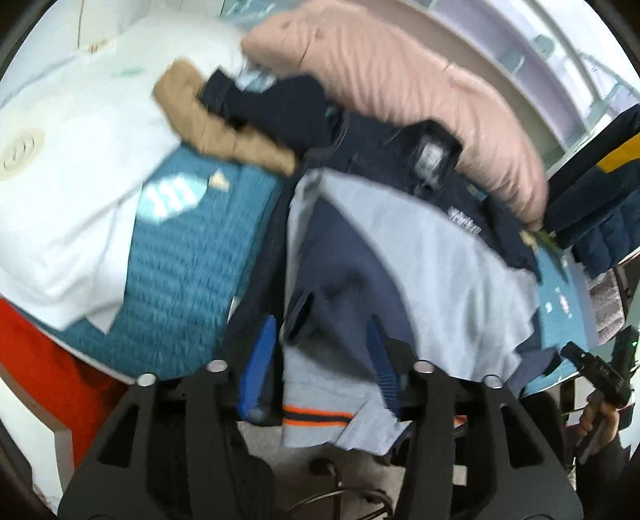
Question: Tell me how far into the scene the sweater at <420, 256> sits, measured from the camera. Measure in cm. Digits only.
Answer: 24.3

Question: Is it the case that the spot at pixel <190, 249> lies farther from the camera than the spot at pixel <445, 381>? Return a boolean.
Answer: True

Question: So how far away from us is the spot at pixel <298, 195> in this picture? Measure in cm. Digits only.
Answer: 25.7

Question: What's the camera's distance to the spot at pixel <412, 251>? Measure in cm. Digits only.
Answer: 24.2

